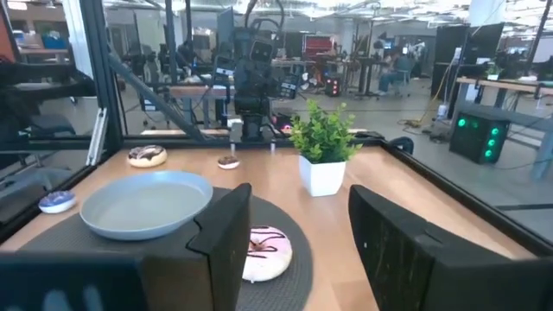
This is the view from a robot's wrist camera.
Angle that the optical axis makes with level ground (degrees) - 21 deg
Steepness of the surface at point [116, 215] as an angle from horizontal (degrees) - 1 deg
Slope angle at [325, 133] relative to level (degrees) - 59 deg
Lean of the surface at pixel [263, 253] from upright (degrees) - 88 deg
